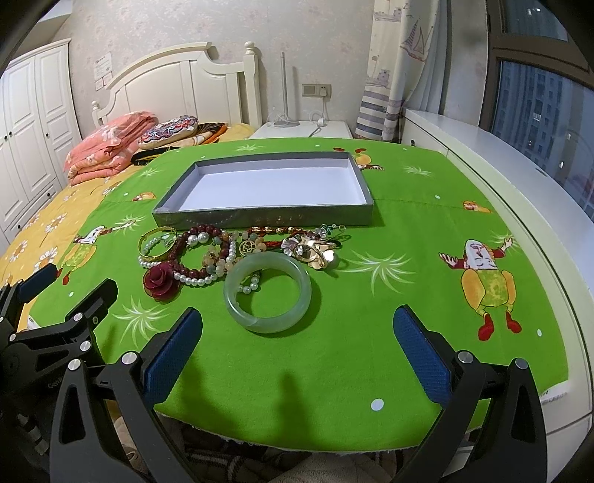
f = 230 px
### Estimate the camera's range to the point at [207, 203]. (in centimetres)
32.8 cm

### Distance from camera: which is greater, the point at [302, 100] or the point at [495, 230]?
the point at [302, 100]

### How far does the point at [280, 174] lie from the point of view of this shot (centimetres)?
38.1 cm

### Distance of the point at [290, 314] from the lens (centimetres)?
18.0 cm

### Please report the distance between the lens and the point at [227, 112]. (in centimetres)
125.5 cm

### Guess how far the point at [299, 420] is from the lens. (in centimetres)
13.0 cm

